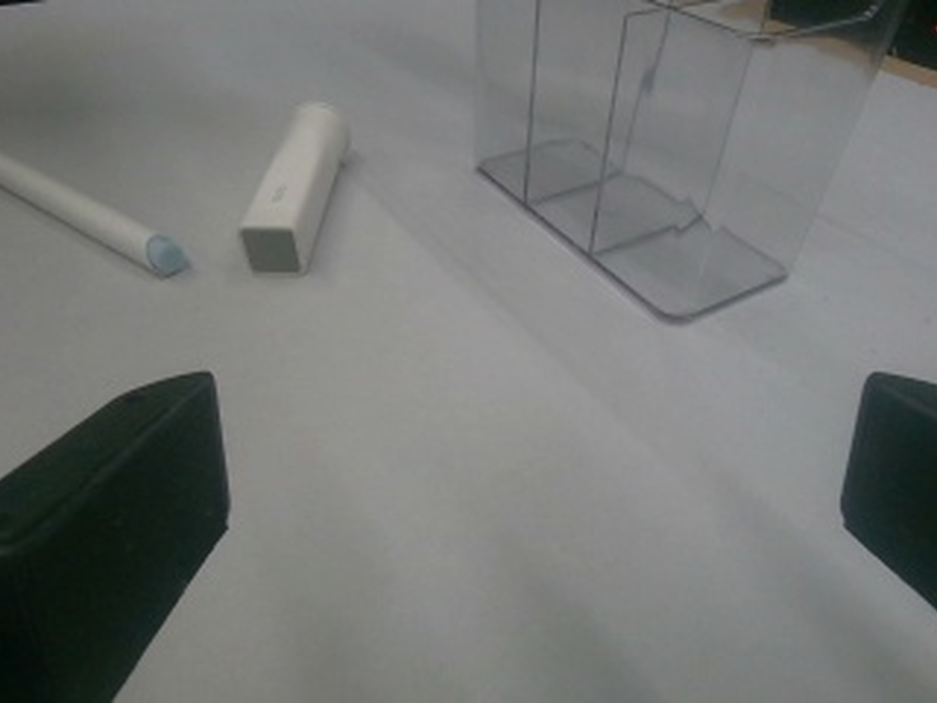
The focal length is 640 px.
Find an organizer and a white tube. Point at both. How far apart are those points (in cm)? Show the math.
Organizer: at (666, 118), depth ≈ 17.2 cm
White tube: at (282, 221), depth ≈ 20.6 cm
Offset across the image ≈ 11.5 cm
Depth offset = 20.6 − 17.2 = 3.4 cm
Distance = √(offset across the image² + depth offset²) = √(11.5² + 3.4²) = 12.0 cm
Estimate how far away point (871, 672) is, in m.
0.124
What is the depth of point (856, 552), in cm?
14.4
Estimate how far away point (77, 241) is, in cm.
23.1
